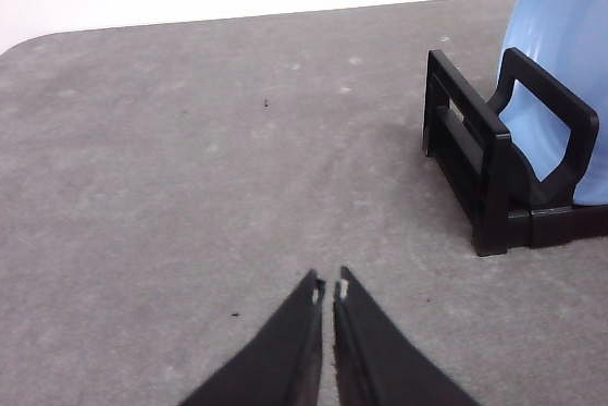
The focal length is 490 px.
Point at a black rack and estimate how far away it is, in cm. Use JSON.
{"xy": [513, 209], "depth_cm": 27.9}
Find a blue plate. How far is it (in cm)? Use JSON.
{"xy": [586, 19], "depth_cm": 33.4}
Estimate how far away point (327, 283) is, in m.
0.113
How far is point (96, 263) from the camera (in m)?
0.297
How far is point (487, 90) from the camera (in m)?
0.453
